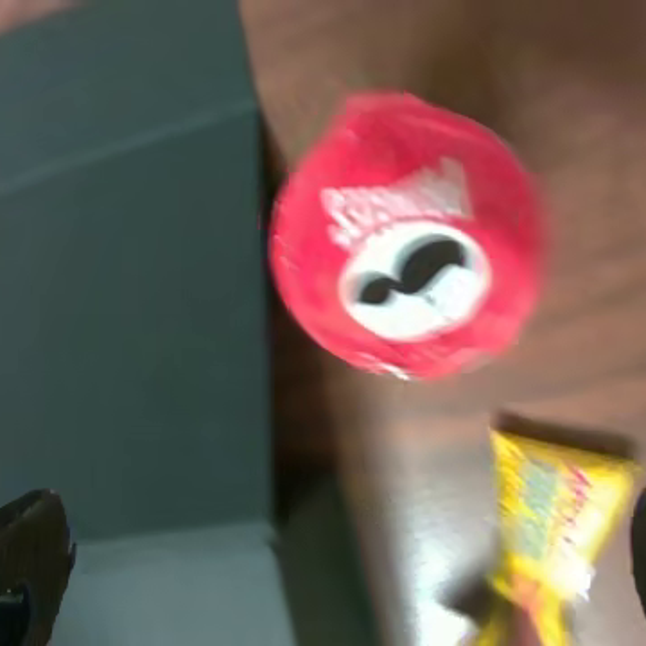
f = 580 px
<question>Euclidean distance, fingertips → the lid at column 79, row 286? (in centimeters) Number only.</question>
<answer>19.8</answer>
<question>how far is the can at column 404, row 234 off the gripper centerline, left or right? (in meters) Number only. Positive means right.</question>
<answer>0.017</answer>
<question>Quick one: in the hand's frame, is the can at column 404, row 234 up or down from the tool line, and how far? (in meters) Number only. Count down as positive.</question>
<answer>-0.027</answer>
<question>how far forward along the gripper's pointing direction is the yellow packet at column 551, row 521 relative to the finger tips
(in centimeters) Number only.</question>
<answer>9.8</answer>
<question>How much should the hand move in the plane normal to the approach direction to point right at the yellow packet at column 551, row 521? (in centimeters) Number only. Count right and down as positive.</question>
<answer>7.9, 9.0</answer>
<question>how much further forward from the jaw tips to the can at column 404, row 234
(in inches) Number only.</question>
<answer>3.1</answer>
